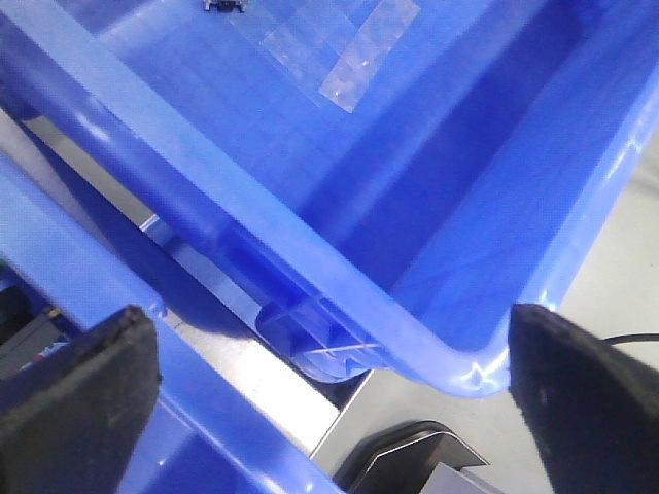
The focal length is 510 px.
the blue crate at (399, 169) lateral side:
Right.
the blue crate at (399, 169) depth estimate:
37.8 centimetres.
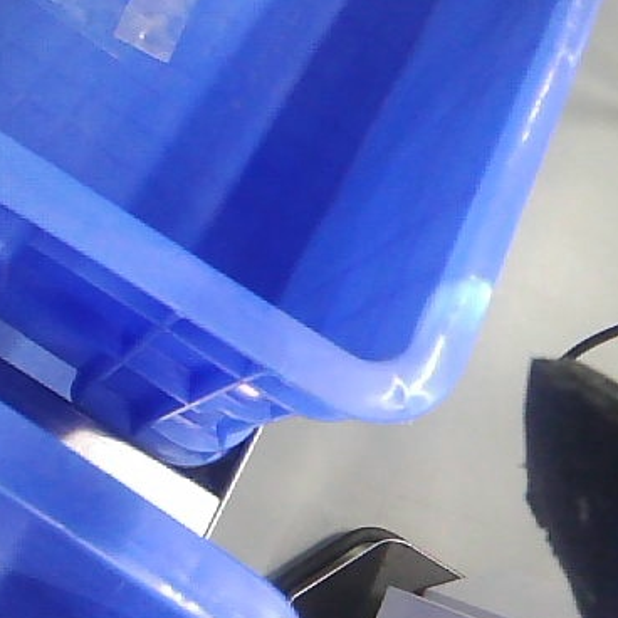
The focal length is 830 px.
the blue crate at (210, 123) depth estimate:
40.4 centimetres.
